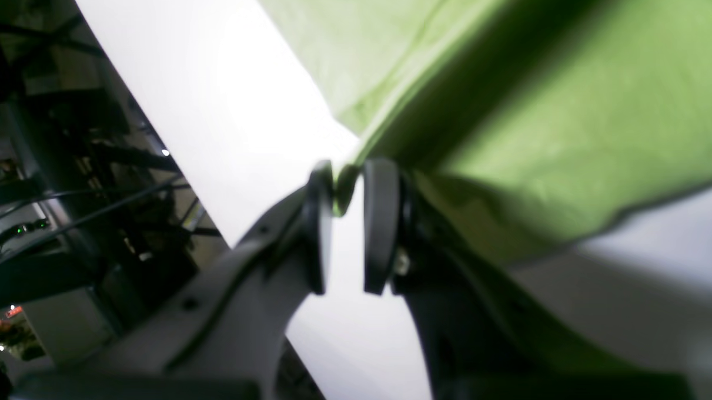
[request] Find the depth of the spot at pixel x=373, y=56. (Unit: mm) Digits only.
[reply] 157
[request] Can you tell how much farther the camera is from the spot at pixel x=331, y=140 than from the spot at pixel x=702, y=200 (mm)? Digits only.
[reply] 100
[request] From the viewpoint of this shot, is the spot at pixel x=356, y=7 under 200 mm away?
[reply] Yes
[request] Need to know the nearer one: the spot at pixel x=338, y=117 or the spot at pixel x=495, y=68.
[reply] spot at pixel x=495, y=68
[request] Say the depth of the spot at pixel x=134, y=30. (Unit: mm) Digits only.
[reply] 333
